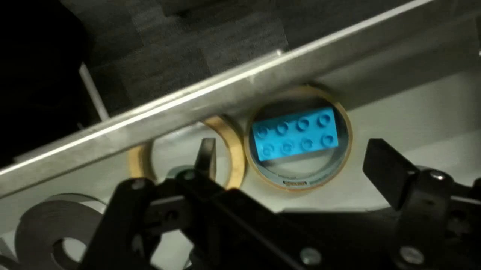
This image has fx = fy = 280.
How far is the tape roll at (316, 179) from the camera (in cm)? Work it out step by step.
Physical size ≈ 8.5 cm
Edge pixels: (254, 167), (346, 114)
Size in the image = √((346 − 254)² + (167 − 114)²) = 106 px
Distance = focal length × physical size / size in the image = 280 × 8.5 / 106 = 22.5 cm
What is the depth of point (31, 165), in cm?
19.3
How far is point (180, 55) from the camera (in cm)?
105.1
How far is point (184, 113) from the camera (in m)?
0.184
